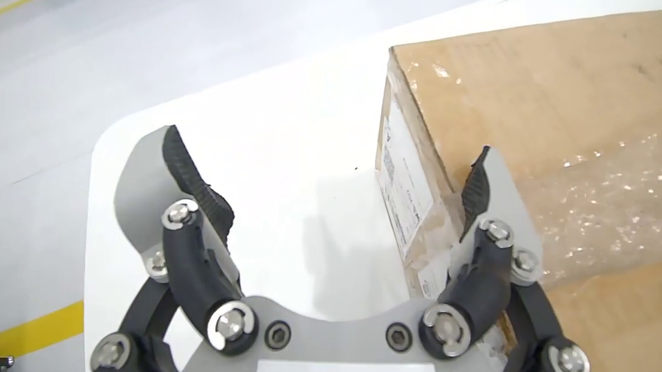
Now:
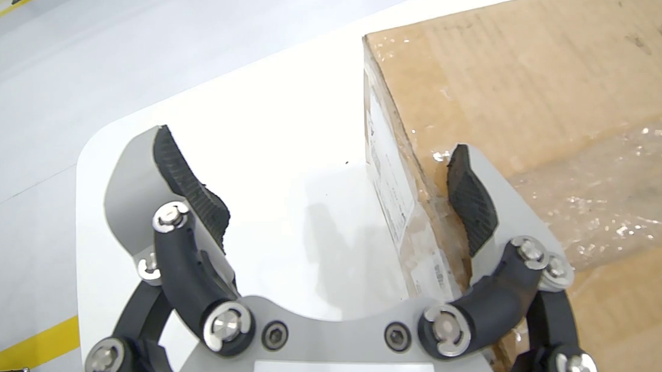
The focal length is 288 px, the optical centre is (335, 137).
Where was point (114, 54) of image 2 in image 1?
[126, 51]
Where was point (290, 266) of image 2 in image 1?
[295, 265]
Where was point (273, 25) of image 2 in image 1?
[285, 34]
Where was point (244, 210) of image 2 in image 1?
[250, 211]
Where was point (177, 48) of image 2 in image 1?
[189, 49]
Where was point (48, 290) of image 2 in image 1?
[40, 279]
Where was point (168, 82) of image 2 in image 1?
[177, 82]
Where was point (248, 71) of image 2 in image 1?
[265, 76]
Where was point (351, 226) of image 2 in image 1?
[357, 230]
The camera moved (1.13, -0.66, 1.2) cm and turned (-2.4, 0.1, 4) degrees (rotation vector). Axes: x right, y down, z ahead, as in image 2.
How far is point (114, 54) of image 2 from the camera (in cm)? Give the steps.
Match in image 1: (126, 51)
Lens distortion: too large to triangulate
Depth by eye ≈ 140.8 cm
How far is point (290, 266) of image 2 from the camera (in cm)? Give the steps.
Match in image 1: (295, 265)
Lens distortion: small
Corrected for the turn = (295, 265) rotated by (2.4, -0.1, -4) degrees = (304, 253)
Shift in x = 304 - 290 = 14 px
Pixels from centre = 304 - 335 = -31 px
Depth = (focal length × move right - pixels from centre × move ahead) / shift = (288 × 1.13 - (-31) × 1.2) / 14 = (325.44 - (-37.2)) / 14 = 362.64 / 14 = 25.9 cm
